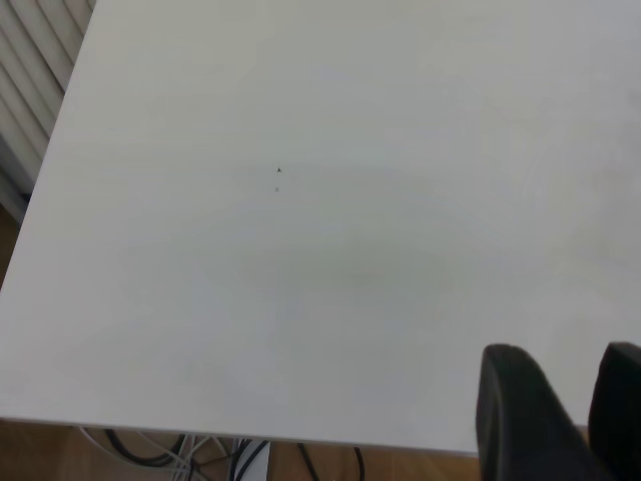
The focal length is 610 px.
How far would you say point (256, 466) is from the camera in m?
1.337

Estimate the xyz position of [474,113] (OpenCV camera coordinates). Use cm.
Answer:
(14.0, -12.8, 58.8)

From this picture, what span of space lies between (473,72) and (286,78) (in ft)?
0.605

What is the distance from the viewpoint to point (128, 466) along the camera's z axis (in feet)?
4.598

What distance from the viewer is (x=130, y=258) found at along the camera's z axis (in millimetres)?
537

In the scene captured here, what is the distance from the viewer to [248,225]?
1.790 ft

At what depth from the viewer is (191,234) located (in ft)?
1.786

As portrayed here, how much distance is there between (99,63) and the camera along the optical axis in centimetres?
63.4

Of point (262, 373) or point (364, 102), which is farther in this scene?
point (364, 102)

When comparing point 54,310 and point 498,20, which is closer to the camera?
point 54,310

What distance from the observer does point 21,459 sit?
1.427m

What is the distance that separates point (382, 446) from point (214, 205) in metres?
0.254

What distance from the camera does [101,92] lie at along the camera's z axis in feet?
2.027

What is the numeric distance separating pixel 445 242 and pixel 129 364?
0.281m

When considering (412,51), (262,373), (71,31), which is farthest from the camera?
(71,31)

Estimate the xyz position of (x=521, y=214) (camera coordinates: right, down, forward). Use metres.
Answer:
(0.170, -0.029, 0.539)

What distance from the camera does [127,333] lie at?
1.665 ft

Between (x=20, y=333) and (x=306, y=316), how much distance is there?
0.237 meters

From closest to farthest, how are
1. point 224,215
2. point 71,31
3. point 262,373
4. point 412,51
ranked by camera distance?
point 262,373 < point 224,215 < point 412,51 < point 71,31

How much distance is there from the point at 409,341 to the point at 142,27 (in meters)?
0.434

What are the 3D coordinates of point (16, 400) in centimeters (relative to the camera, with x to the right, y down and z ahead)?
(-24.4, 12.0, 48.7)

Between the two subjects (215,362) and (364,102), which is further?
(364,102)

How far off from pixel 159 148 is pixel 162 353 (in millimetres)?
201
